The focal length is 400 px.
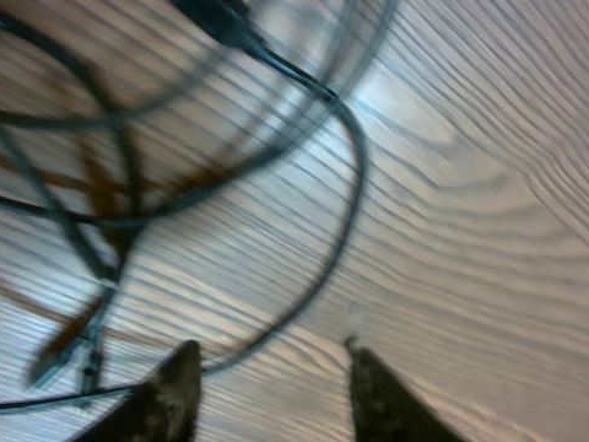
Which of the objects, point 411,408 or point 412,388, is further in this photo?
point 412,388

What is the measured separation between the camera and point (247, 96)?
0.519 feet

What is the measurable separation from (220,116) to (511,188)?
15.0 cm

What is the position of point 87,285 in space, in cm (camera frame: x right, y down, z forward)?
(-9.1, 2.8, 17.2)

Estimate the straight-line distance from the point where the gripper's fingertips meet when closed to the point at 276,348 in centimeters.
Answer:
12.0

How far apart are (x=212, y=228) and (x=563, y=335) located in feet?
0.78

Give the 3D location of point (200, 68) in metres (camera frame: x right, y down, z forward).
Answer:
(-0.036, -0.058, 0.150)

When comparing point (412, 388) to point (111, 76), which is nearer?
point (111, 76)

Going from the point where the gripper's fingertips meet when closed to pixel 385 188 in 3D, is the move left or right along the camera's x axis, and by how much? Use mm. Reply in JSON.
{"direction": "right", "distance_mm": 47}

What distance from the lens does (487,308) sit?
0.773 ft

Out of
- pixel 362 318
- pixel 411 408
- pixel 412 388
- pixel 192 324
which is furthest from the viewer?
pixel 412 388

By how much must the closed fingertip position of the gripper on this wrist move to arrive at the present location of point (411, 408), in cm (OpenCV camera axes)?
(2.3, -0.4, -3.1)

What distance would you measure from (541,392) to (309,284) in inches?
7.97

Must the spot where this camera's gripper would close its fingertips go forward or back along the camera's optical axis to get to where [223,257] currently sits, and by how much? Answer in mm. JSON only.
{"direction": "forward", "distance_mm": 88}

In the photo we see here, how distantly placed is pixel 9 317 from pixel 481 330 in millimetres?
249

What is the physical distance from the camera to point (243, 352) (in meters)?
0.21

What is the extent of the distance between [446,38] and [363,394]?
150 millimetres

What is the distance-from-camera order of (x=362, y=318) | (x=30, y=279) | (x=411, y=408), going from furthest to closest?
(x=362, y=318) → (x=30, y=279) → (x=411, y=408)

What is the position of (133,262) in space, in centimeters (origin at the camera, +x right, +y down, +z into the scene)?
(-7.1, 1.8, 17.3)

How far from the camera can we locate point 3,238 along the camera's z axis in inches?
6.14

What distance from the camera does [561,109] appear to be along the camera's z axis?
0.20 metres

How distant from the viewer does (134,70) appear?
0.14 m

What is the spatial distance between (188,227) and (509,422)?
268 mm

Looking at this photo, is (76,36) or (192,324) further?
(192,324)

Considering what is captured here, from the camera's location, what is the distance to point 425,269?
0.699 feet

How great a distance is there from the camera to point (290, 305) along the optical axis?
0.20 metres

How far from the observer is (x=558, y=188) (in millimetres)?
213
